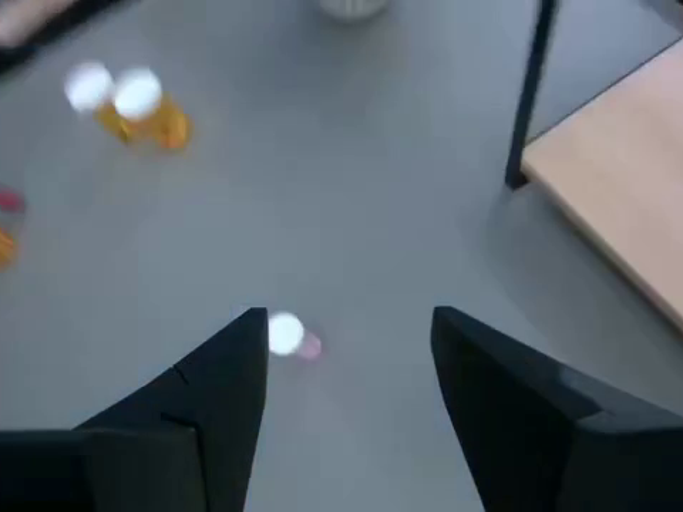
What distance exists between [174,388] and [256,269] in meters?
0.323

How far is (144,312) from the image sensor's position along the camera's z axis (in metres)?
0.398

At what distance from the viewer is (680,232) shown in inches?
11.03

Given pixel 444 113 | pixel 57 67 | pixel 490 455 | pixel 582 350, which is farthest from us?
pixel 57 67

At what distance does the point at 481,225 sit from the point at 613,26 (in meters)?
0.203

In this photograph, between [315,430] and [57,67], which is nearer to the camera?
[315,430]

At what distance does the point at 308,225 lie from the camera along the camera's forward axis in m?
0.388

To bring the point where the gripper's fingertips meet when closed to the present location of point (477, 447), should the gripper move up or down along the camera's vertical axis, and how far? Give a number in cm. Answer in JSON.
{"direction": "down", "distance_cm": 1.7}

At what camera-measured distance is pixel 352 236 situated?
37.5cm

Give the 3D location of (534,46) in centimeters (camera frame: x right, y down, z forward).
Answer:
(9.3, -10.2, 22.7)

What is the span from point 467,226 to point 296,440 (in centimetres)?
20.3

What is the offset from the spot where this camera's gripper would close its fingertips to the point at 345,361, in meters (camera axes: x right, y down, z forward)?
(-0.002, 0.061, 0.234)

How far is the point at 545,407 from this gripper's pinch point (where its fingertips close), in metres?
0.051

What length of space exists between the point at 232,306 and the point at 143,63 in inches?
12.23

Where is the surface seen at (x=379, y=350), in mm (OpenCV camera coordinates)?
(27, 69, 341)

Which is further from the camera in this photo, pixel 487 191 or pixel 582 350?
pixel 487 191

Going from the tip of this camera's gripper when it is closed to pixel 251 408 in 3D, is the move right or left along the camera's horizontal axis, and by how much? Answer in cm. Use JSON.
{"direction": "left", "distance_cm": 2.2}

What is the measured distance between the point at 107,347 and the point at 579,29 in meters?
0.485

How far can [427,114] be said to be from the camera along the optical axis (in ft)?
1.296

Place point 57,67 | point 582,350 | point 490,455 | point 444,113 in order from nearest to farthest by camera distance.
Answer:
point 490,455, point 582,350, point 444,113, point 57,67

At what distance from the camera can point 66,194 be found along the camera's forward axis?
46.5 cm

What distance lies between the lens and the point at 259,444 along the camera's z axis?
0.338 m

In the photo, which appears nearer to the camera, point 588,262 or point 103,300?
point 588,262

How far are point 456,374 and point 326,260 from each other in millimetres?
283

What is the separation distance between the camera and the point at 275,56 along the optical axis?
45.6 centimetres

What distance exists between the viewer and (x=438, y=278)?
1.142 ft

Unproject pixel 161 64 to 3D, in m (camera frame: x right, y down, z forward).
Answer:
(-0.197, -0.209, 0.491)
